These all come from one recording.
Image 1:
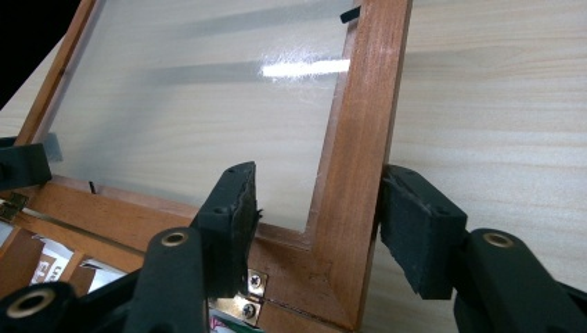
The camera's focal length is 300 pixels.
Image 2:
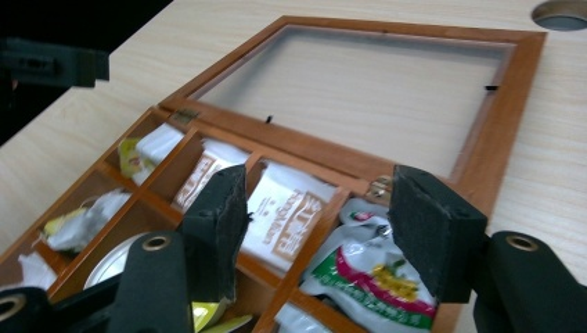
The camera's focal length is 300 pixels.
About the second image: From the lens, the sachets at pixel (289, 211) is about 7 inches away.
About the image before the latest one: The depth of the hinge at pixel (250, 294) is 3 inches.
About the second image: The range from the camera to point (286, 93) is 12 inches.
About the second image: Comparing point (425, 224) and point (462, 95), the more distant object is point (462, 95).
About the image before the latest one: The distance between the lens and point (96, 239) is 5 inches.
